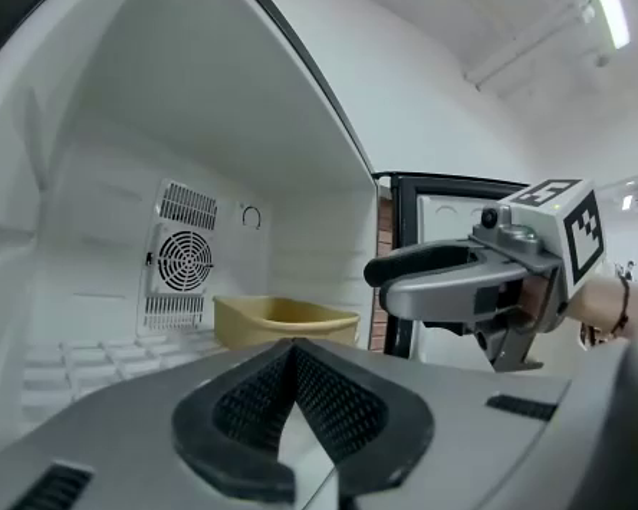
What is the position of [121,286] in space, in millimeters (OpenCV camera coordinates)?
(-220, 43, 187)

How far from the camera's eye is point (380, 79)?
931 mm

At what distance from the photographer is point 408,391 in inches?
2.48

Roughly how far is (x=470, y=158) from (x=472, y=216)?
135.2 centimetres

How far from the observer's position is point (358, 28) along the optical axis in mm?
902

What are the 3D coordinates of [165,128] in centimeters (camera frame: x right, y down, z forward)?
(-16.5, -13.6, 17.5)

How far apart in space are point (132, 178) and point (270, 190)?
0.217 meters

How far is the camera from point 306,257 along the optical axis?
382mm

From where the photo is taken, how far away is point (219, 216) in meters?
0.309

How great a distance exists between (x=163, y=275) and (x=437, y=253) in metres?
0.301

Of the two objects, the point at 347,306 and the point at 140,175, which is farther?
the point at 347,306

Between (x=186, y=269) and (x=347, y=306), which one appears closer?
(x=186, y=269)

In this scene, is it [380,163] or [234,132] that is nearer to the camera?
[234,132]

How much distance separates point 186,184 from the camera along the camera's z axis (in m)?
0.252

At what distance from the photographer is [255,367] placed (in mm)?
84

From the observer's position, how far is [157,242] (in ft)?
0.724

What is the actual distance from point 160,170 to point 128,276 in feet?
0.453

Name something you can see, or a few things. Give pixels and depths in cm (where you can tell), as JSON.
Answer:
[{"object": "container", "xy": [282, 318]}, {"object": "fan grille", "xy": [183, 260], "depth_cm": 24.9}]
